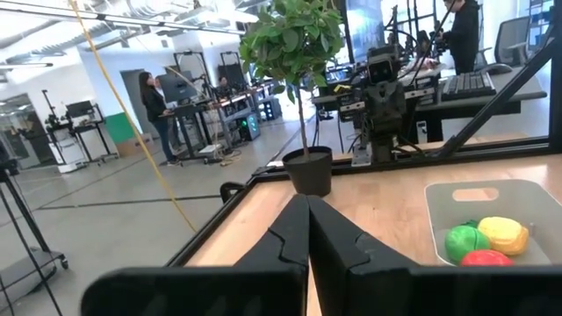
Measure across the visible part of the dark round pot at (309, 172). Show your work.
True span: about 10.1 cm
Opposite edges: (287, 171), (331, 171)
Apparent span = 331 - 287 = 44 px
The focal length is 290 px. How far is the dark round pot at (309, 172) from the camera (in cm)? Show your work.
Distance = focal length * true span / apparent span = 290 * 10.1 / 44 = 66.6 cm
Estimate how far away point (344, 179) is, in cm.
72.6
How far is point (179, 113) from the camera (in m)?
4.309
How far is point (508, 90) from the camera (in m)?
0.591
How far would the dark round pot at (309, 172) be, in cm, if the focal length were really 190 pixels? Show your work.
Distance = focal length * true span / apparent span = 190 * 10.1 / 44 = 43.6 cm
